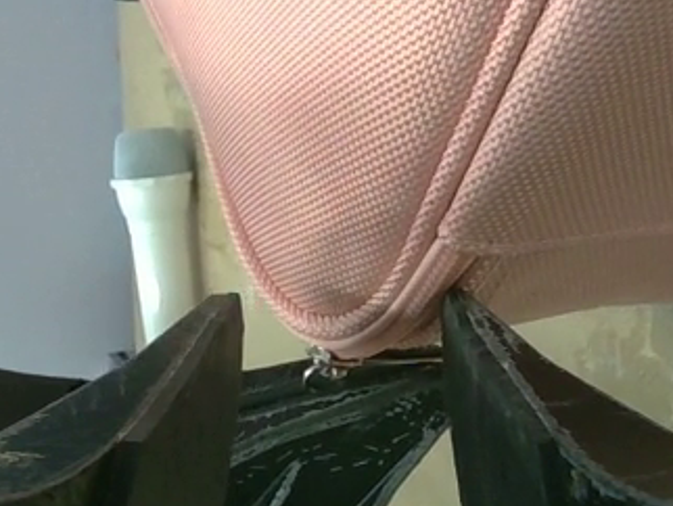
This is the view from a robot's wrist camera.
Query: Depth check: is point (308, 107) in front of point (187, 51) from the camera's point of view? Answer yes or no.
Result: Yes
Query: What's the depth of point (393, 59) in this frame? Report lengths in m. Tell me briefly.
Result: The camera is 0.122 metres from point (393, 59).
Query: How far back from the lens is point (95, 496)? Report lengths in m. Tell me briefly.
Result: Close to 0.069 metres.
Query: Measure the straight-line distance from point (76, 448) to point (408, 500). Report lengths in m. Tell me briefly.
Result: approx 0.269 metres
